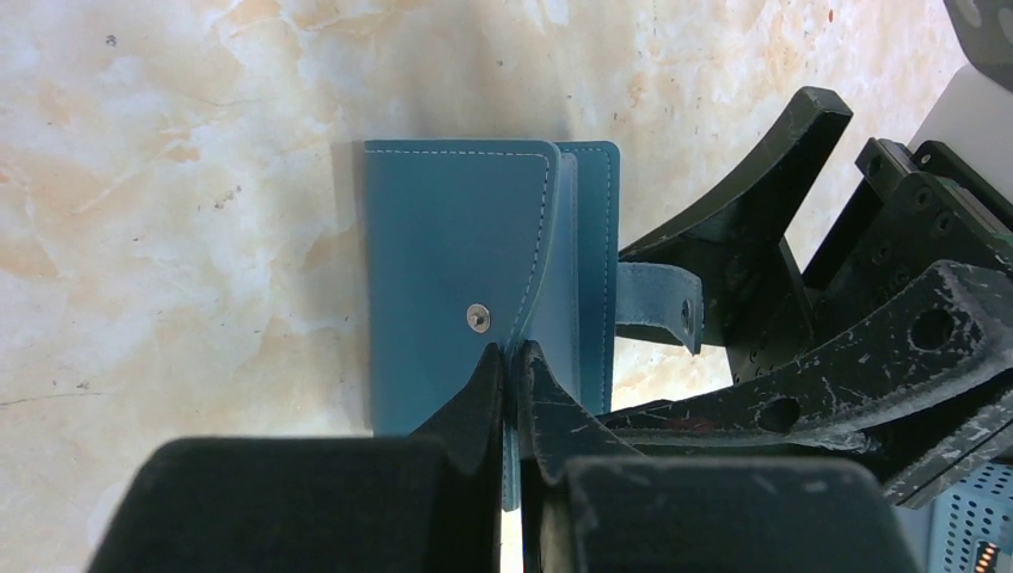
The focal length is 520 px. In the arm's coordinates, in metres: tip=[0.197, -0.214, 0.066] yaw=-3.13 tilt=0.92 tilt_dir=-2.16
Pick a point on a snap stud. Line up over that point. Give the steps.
Snap stud: at (478, 315)
Going straight down, the gripper lands at: (427, 319)
Error right in the picture ≈ -0.008 m (measured parallel to the ground, though from here the point appears right of the landing spot)
Error up in the picture ≈ 0.011 m
Picture right, in the arm's axes = (cos(yaw), sin(yaw)) = (cos(-3.13), sin(-3.13)) = (-1.000, -0.012)
Picture up, in the arm's axes = (-sin(yaw), cos(yaw)) = (0.012, -1.000)
Move = error right × picture right + error up × picture up = -0.008 × (-1.000, -0.012) + 0.011 × (0.012, -1.000) = (0.008, -0.011) m
New position = tip + move = (0.197, -0.214) + (0.008, -0.011) = (0.205, -0.225) m
Distance to move = √(0.008² + (-0.011)²) = 0.014 m
Lined up already (within 0.02 m)? 0.014 < 0.02, so yes
